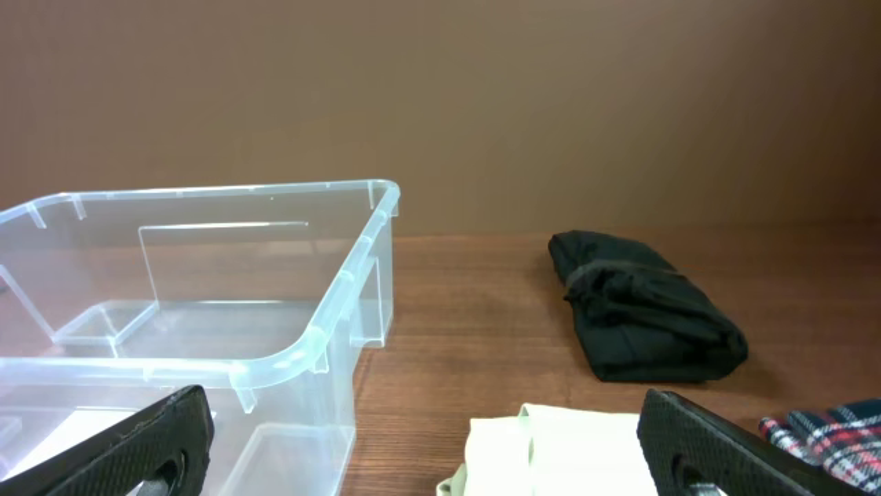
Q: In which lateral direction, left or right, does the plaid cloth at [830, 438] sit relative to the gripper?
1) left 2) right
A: 2
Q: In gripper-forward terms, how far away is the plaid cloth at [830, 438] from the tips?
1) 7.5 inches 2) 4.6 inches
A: 2
